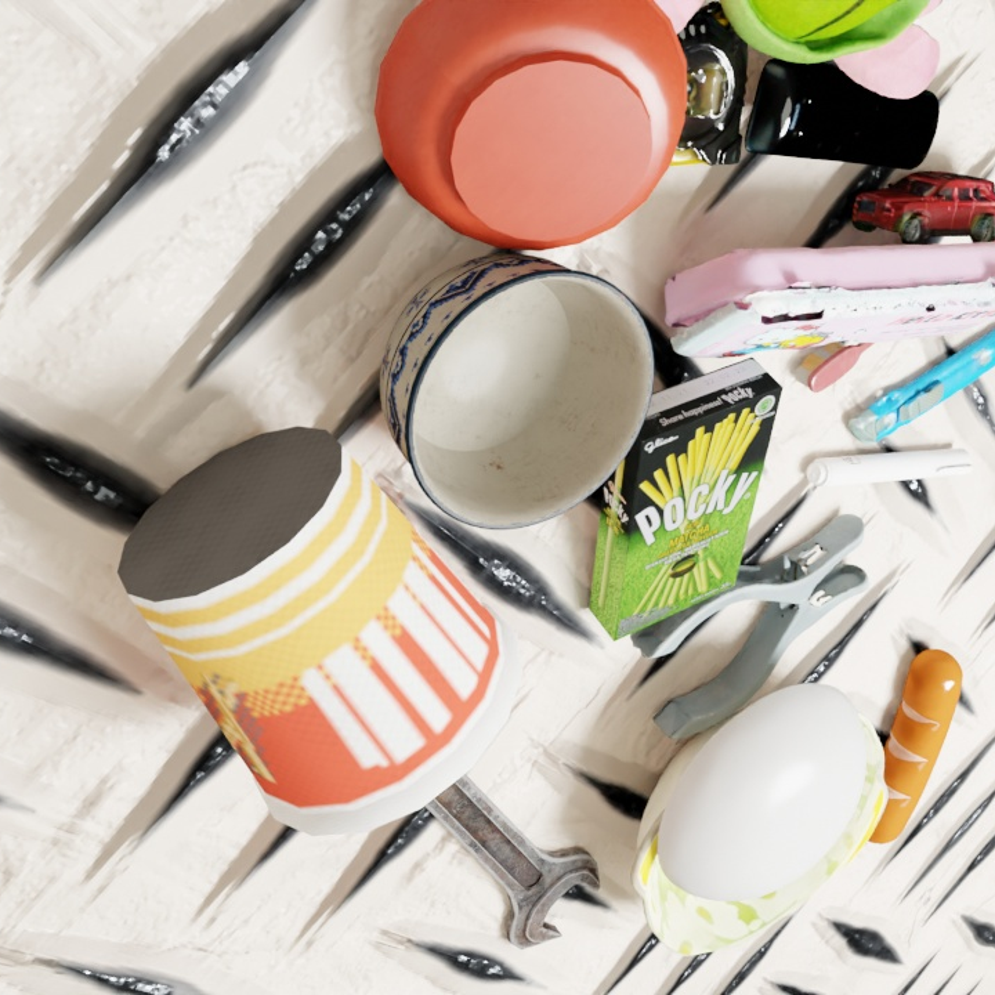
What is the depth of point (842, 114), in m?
0.585
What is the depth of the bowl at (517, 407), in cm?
53.6
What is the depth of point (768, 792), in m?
0.714
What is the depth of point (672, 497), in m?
0.626
